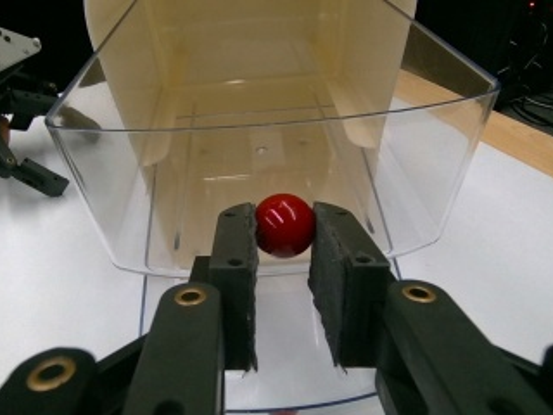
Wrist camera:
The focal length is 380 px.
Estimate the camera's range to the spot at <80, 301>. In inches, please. approx. 9.7 inches
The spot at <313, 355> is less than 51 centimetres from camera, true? yes
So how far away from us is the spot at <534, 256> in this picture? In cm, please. approx. 27.6 centimetres
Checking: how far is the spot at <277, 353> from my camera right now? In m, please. approx. 0.222 metres
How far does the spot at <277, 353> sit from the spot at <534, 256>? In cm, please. approx. 19.6 centimetres
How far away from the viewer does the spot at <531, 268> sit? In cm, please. approx. 26.8 centimetres
